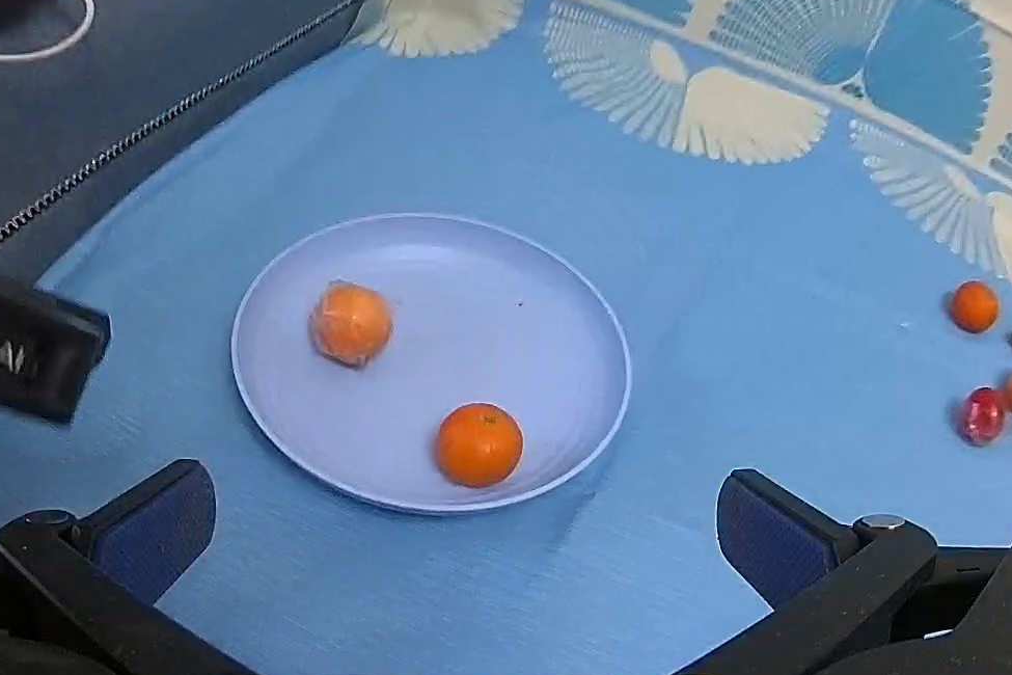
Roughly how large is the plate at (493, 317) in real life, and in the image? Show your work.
Actual size ≈ 19.9 cm
Endpoints: (233, 363), (629, 363)
Apparent size = 629 - 233 = 396 px
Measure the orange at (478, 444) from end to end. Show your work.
Actual size ≈ 3.8 cm
Endpoints: (437, 436), (520, 453)
Apparent size = sqrt((520 - 437)^2 + (453 - 436)^2) = 85 px
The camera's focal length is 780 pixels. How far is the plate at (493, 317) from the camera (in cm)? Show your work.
Depth = focal length * actual size / apparent size = 780 * 19.9 / 396 = 39.2 cm
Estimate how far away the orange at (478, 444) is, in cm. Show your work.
Depth = focal length * actual size / apparent size = 780 * 3.8 / 85 = 34.9 cm
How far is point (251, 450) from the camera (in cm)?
35.1
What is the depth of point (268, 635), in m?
0.288
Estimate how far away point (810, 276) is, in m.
0.498
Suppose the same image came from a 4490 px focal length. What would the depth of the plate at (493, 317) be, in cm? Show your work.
Depth = focal length * actual size / apparent size = 4490 * 19.9 / 396 = 225.6 cm
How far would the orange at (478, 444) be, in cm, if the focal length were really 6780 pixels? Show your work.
Depth = focal length * actual size / apparent size = 6780 * 3.8 / 85 = 303.1 cm
